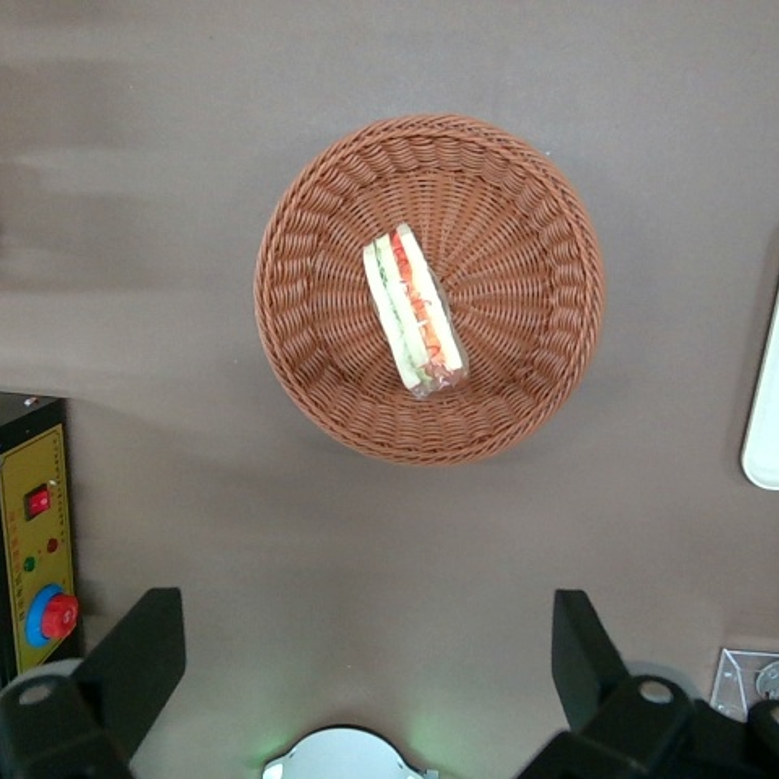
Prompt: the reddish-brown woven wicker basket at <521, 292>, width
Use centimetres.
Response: 29

